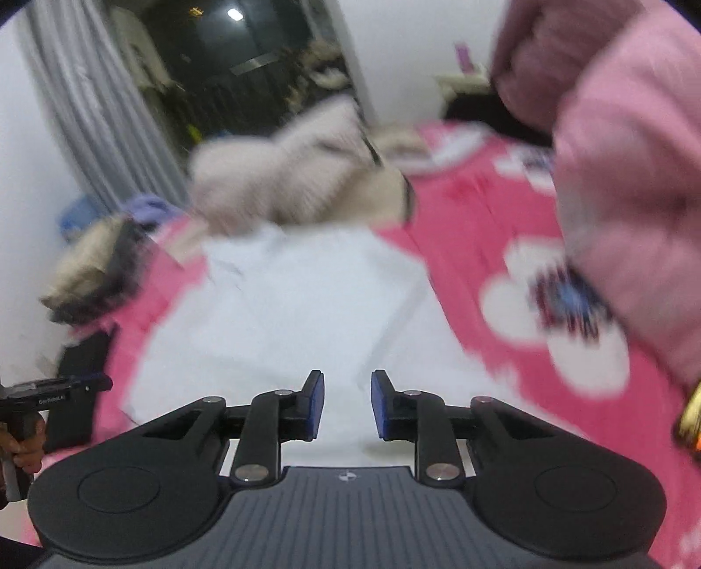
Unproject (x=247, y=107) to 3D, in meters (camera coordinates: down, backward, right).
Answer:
(-1.898, -2.710, -1.003)

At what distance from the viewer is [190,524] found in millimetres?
37

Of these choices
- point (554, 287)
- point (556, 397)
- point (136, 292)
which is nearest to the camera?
point (556, 397)

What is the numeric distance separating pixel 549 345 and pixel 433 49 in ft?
5.636

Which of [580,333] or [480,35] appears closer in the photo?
[580,333]

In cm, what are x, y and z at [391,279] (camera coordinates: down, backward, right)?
(-2.5, -38.2, 5.0)

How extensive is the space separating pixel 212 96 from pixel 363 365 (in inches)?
131.08

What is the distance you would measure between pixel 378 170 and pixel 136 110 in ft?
4.950

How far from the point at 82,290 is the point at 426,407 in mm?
780

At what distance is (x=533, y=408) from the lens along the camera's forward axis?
0.233 metres

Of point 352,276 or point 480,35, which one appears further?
point 480,35

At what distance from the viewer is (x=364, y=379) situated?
29.6 cm

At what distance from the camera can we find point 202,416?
7.6cm

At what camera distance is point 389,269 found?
0.391 metres

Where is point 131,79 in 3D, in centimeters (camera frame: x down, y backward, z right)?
(-111.1, -108.4, -109.6)

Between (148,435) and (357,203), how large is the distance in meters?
0.502

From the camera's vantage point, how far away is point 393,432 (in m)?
0.093

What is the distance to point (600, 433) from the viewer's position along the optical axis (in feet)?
0.642

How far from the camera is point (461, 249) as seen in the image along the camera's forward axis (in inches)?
16.41

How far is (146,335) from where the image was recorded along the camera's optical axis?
0.495m

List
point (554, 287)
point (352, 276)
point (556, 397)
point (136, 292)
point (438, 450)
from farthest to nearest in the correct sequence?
point (136, 292) → point (352, 276) → point (554, 287) → point (556, 397) → point (438, 450)

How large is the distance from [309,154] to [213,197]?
19.3 centimetres

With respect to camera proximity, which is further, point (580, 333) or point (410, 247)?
point (410, 247)
